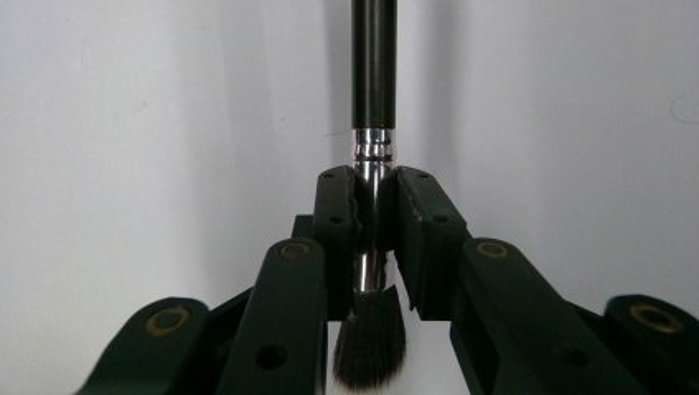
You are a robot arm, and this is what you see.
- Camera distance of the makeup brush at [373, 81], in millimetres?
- approximately 86 millimetres
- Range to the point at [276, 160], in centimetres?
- approximately 15.0 centimetres
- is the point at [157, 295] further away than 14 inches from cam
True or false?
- false
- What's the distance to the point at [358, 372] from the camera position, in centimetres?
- approximately 8.9 centimetres
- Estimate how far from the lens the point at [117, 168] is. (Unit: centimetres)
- approximately 16.0 centimetres
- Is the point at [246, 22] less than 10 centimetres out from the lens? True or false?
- false
